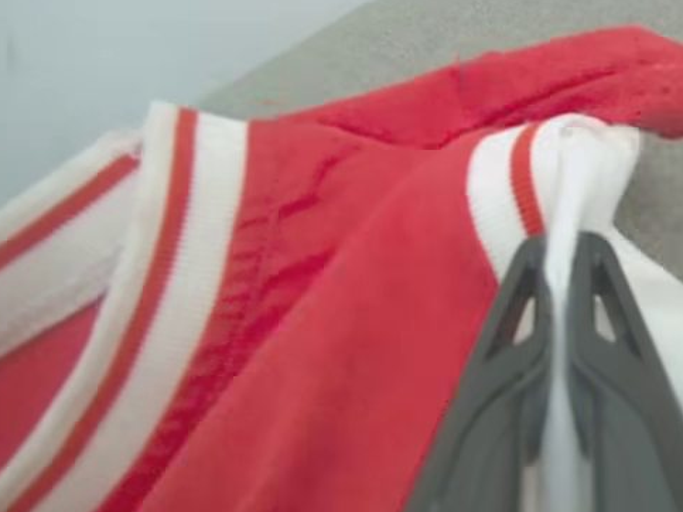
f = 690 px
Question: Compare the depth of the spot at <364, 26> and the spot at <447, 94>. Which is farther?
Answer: spot at <364, 26>

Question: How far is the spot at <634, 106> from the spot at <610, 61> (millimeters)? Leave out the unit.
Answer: 15

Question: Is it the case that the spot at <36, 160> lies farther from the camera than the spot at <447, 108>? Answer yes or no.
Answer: Yes

